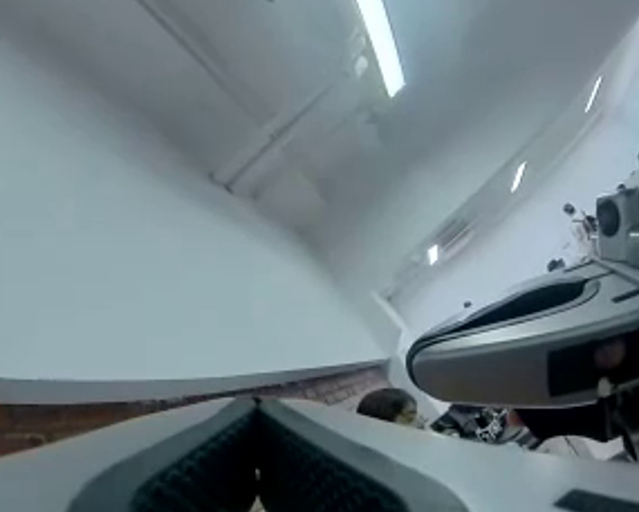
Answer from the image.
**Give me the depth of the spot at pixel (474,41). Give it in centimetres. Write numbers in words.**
three hundred five centimetres

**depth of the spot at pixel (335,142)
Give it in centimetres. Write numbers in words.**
three hundred five centimetres

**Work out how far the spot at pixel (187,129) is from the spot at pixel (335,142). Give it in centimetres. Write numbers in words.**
one hundred forty-seven centimetres

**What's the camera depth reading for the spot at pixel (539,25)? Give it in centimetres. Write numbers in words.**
three hundred fourteen centimetres

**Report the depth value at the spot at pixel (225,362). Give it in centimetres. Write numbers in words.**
eighty-one centimetres

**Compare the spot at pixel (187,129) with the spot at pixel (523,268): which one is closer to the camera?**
the spot at pixel (187,129)

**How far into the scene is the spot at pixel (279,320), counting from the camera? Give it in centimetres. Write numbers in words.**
one hundred thirty-eight centimetres

